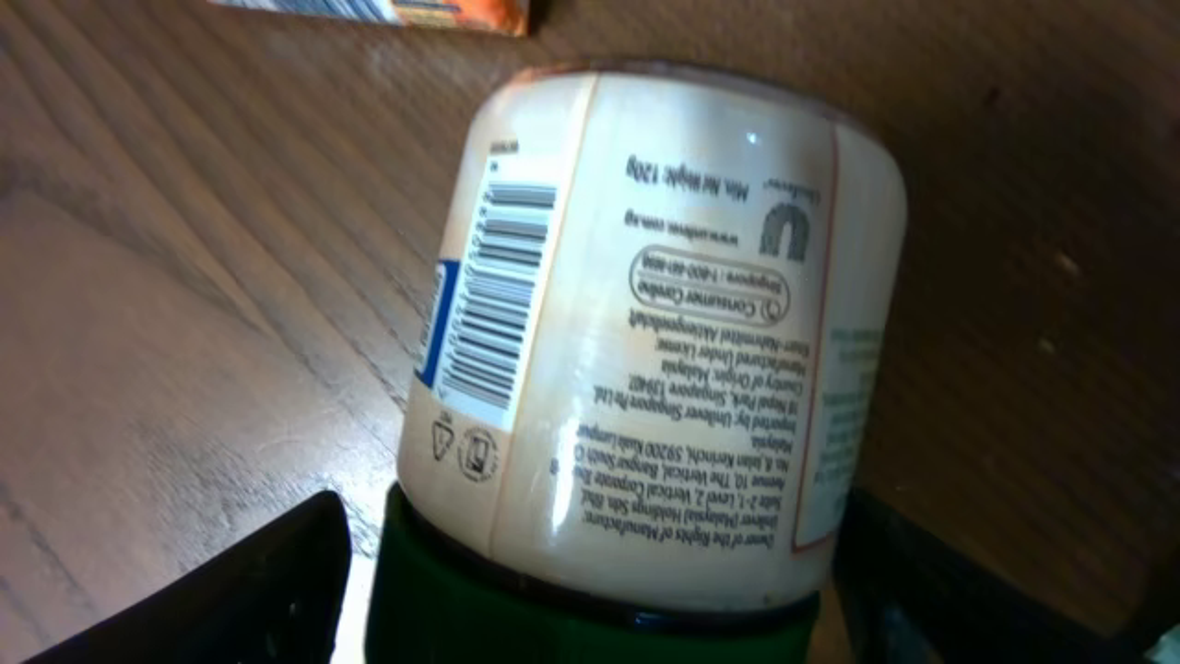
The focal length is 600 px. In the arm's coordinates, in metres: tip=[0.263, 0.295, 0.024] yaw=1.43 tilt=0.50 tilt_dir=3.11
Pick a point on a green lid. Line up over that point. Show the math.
Green lid: pixel (448, 616)
Spot straight below the gripper: (583, 548)
Error right in the image ≈ -0.014 m
Error up in the image ≈ -0.001 m
Image right, in the arm's axes = (cos(yaw), sin(yaw)) = (cos(1.43), sin(1.43)) = (0.140, 0.990)
Image up, in the arm's axes = (-sin(yaw), cos(yaw)) = (-0.990, 0.140)
Move = error right × image right + error up × image up = -0.014 × (0.140, 0.990) + (-0.001) × (-0.990, 0.140) = (-0.001, -0.014) m
New position = tip + move = (0.263, 0.295) + (-0.001, -0.014) = (0.262, 0.281) m
Length of the move = √((-0.001)² + (-0.014)²) = 0.014 m
Already lined up (within 0.02 m)? 0.014 < 0.02, so yes
